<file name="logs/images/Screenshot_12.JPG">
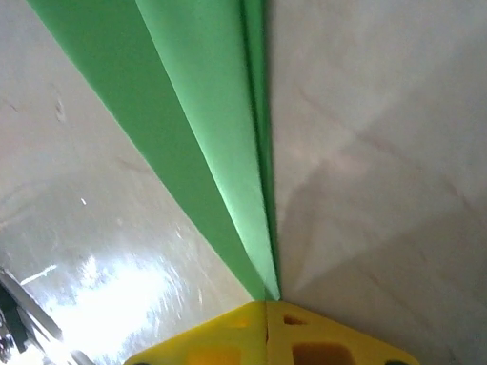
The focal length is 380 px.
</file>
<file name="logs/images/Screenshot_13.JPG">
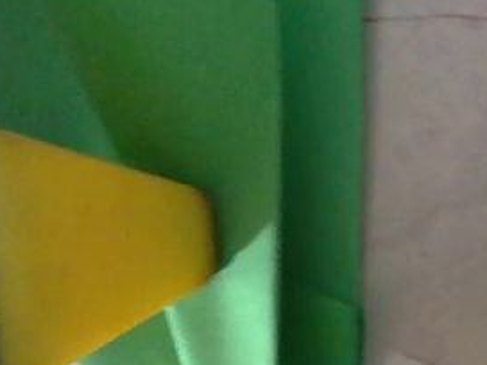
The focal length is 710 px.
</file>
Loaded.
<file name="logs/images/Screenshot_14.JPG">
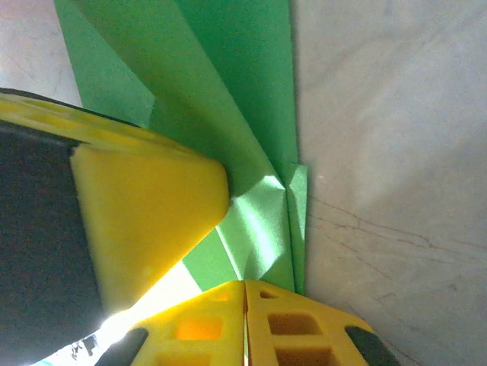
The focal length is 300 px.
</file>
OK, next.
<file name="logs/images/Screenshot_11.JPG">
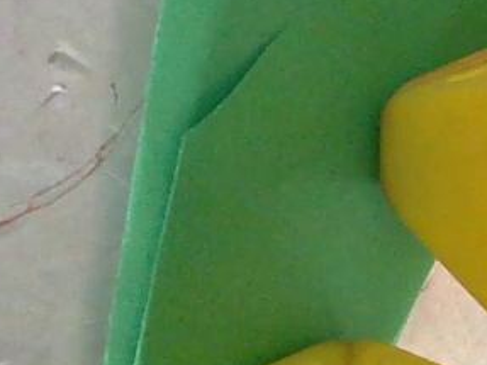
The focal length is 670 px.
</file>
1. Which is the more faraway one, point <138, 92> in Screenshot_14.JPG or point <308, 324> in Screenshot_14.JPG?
point <138, 92> in Screenshot_14.JPG
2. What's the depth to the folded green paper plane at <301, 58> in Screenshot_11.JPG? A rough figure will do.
around 76 millimeters
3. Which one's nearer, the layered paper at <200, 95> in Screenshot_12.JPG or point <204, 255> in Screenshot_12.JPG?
the layered paper at <200, 95> in Screenshot_12.JPG
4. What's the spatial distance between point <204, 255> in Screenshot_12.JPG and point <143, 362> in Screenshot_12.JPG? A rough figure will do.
around 40 millimeters
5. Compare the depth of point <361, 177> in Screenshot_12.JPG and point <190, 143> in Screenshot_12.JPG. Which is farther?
point <190, 143> in Screenshot_12.JPG
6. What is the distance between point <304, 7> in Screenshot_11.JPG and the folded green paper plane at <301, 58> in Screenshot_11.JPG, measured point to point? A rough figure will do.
around 6 millimeters
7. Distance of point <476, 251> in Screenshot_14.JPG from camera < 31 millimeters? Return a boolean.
false
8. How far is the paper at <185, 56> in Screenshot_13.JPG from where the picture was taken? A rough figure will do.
around 121 millimeters
